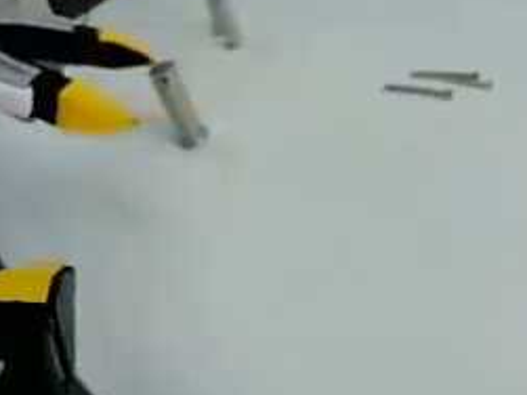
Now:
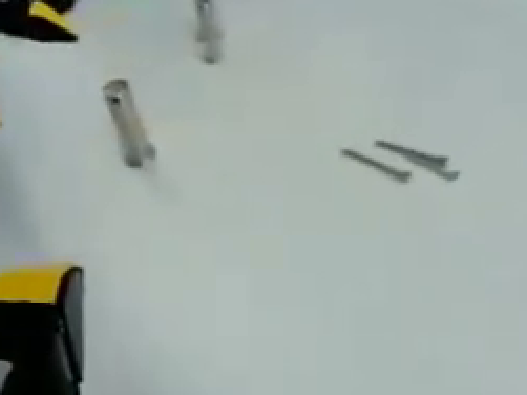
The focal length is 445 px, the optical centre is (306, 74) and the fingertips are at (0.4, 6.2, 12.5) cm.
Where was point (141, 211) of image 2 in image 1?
[210, 180]
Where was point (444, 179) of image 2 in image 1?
[481, 90]
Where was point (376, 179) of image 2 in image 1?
[422, 103]
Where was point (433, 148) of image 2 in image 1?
[462, 69]
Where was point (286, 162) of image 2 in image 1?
[336, 108]
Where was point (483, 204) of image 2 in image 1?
[521, 103]
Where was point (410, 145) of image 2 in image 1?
[442, 70]
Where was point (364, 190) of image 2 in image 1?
[413, 115]
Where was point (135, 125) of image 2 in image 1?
[185, 106]
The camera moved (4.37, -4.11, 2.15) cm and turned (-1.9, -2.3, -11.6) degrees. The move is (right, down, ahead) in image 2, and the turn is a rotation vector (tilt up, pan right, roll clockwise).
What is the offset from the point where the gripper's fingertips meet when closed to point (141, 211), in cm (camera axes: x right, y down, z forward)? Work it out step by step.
In image 1: (210, 180)
Lens distortion: too large to triangulate
Depth by eye: about 26.8 cm
Right of the camera: about -10.8 cm
Down from the camera: about 8.9 cm
From the fingertips = (right, down, depth) - fingertips = (-10.8, 8.9, 26.8) - (0.4, 6.2, 12.5) = (-11.2, 2.7, 14.3) cm
Between the fingers? no
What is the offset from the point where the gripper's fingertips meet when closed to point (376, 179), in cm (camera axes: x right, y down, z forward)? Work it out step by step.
In image 1: (422, 103)
Lens distortion: small
With the camera's turn undone = (422, 103) rotated by (1.9, 2.3, 11.6) degrees = (434, 113)
Shift in y = 113 - 179 = -66 px
Pixels from centre = 113 - 74 = 39 px
Depth = (focal length * move down - pixels from centre * move ahead) / shift = (445 * (-4.11) - 39 * 2.15) / (-66) = (-1828.95 - 83.85) / (-66) = -1912.8 / (-66) = 29.0 cm
Right of the camera: about 4.7 cm
Down from the camera: about 7.0 cm
From the fingertips = (right, down, depth) - fingertips = (4.7, 7.0, 29.0) - (0.4, 6.2, 12.5) = (4.3, 0.8, 16.5) cm
Between the fingers? no
